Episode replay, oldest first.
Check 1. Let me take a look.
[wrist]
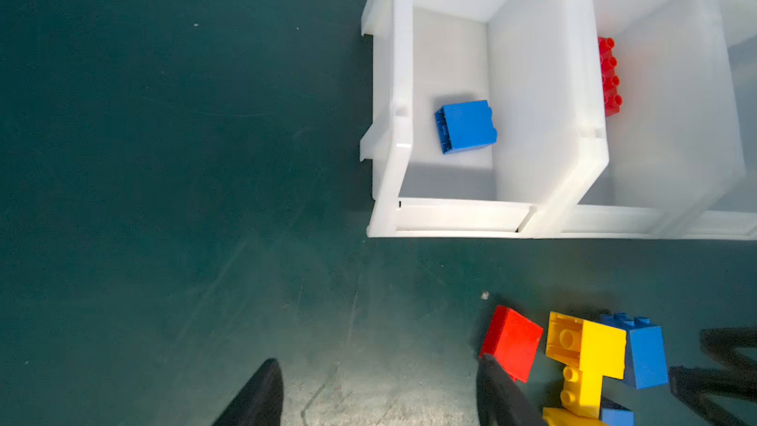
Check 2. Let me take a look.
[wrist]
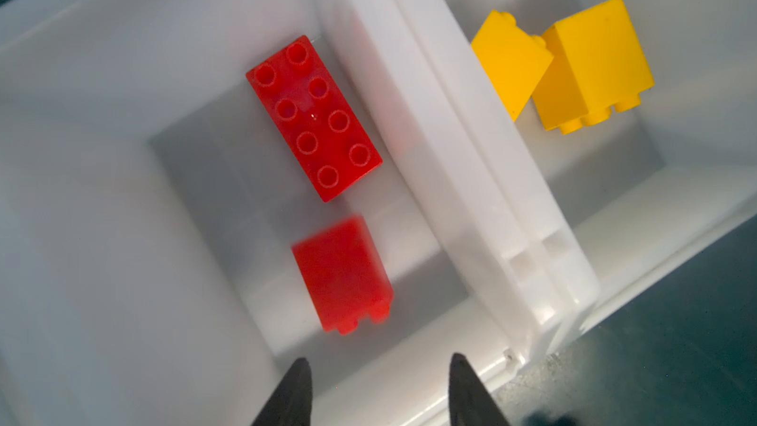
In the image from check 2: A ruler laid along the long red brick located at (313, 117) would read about 6.3 cm.
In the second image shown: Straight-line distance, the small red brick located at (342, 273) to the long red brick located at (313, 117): 6.5 cm.
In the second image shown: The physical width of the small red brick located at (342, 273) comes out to 3.4 cm.
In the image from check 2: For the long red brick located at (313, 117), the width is 3.1 cm.
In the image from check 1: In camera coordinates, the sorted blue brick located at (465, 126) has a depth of 23.3 cm.
